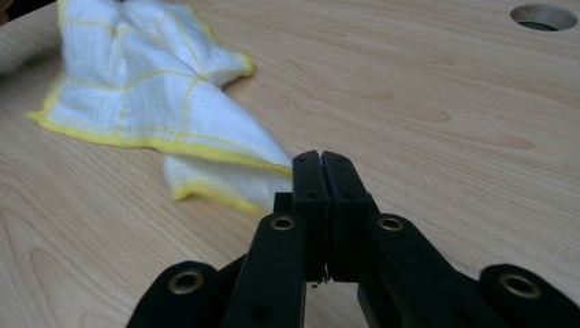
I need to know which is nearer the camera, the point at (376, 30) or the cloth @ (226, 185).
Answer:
the cloth @ (226, 185)
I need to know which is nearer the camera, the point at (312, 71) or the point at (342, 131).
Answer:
the point at (342, 131)
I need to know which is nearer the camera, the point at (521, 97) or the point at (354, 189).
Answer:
the point at (354, 189)
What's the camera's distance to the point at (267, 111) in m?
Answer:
0.226m
